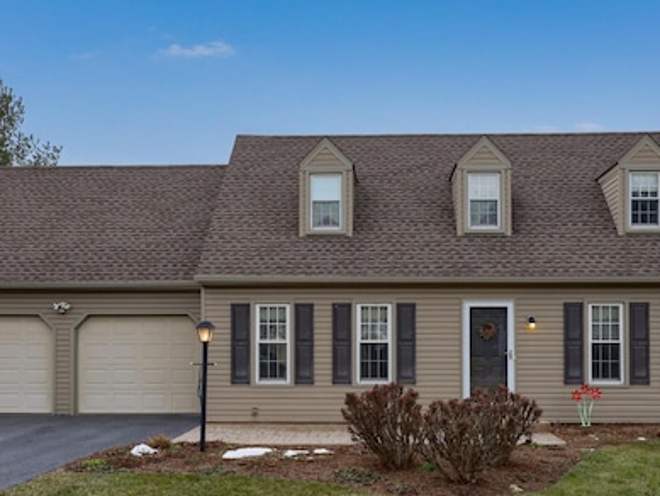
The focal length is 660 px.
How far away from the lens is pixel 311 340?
13242mm

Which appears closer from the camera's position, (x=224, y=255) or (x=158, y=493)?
(x=158, y=493)

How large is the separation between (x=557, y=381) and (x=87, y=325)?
10.1m

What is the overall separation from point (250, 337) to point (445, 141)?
7.07m

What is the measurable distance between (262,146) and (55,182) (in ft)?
17.9

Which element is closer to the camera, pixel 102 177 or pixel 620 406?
pixel 620 406

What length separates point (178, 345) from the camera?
47.9ft

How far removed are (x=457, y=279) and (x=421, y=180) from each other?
10.5 feet

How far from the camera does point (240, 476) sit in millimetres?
8040

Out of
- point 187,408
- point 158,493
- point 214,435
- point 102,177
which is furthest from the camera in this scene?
point 102,177

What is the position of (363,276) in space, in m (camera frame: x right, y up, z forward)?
(0.68, -0.56, 13.11)

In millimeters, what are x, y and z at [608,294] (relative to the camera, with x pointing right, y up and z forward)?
(5511, -926, 12997)

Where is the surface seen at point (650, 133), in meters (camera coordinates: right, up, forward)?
(7.79, 2.77, 16.16)

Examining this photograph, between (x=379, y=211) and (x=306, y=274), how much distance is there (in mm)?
2478

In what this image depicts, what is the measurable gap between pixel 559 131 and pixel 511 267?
553 centimetres

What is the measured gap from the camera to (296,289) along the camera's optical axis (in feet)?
43.9

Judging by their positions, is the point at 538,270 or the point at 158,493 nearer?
the point at 158,493

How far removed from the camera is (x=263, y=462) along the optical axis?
8936 millimetres

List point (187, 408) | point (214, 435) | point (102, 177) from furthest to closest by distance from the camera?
point (102, 177) > point (187, 408) > point (214, 435)

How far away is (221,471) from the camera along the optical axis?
8357mm

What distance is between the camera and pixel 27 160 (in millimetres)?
24997

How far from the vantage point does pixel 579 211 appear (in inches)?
561

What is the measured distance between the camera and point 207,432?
12.2 meters
